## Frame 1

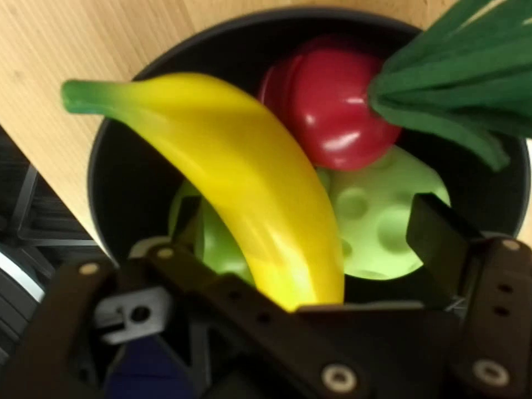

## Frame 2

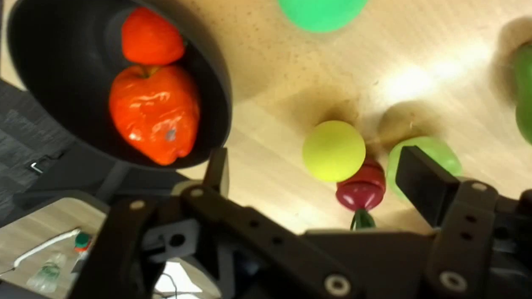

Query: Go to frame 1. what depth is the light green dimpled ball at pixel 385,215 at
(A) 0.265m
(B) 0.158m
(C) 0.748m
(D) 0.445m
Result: (B) 0.158m
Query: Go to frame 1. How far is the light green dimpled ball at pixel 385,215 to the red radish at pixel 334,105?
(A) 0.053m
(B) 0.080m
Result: (A) 0.053m
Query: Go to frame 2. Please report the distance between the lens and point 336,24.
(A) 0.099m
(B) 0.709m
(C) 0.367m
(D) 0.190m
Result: (D) 0.190m
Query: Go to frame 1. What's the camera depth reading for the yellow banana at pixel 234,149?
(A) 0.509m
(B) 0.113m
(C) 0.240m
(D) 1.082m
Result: (B) 0.113m
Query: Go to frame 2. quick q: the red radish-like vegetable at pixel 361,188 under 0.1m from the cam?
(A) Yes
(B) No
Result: (B) No
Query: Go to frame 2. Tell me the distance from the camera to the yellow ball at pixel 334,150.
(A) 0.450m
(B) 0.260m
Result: (B) 0.260m
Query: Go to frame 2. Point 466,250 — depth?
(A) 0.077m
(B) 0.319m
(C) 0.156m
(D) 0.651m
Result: (A) 0.077m
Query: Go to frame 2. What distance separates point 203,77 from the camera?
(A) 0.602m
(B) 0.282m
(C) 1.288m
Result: (B) 0.282m
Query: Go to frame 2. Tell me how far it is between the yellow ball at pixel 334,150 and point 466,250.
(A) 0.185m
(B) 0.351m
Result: (A) 0.185m
